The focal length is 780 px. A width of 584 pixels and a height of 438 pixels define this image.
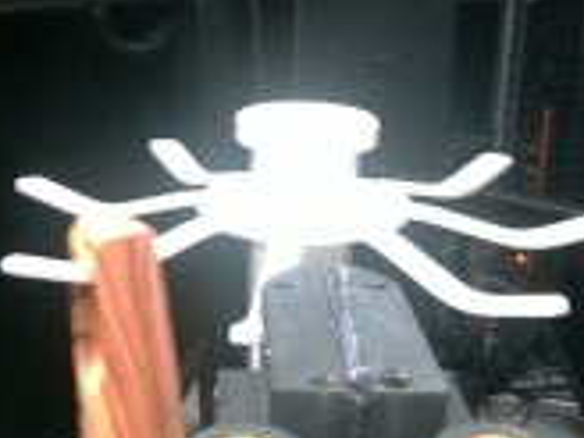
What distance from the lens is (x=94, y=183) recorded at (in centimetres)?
153.0

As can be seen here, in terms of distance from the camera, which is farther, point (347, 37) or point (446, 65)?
point (347, 37)

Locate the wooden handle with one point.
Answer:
[126, 379]

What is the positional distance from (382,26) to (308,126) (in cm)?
142.3

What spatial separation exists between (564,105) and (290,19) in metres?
0.792

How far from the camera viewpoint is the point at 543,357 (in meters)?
2.120

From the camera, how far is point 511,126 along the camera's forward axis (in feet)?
6.544

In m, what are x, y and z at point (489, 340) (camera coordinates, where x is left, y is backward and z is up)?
(-0.500, -1.975, -0.310)

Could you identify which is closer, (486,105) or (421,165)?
(421,165)

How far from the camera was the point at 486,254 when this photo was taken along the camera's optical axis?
78.58 inches

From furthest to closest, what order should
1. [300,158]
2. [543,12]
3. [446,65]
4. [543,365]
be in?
[543,365] > [543,12] > [446,65] > [300,158]

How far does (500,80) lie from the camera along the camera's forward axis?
196.1 cm

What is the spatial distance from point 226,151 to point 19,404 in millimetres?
658

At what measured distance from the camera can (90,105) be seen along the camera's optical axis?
1482 millimetres

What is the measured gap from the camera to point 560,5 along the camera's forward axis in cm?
190.0

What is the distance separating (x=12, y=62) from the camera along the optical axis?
1.337 meters

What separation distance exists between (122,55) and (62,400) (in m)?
0.722

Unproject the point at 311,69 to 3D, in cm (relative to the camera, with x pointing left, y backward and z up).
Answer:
(-3.9, -165.8, 31.0)
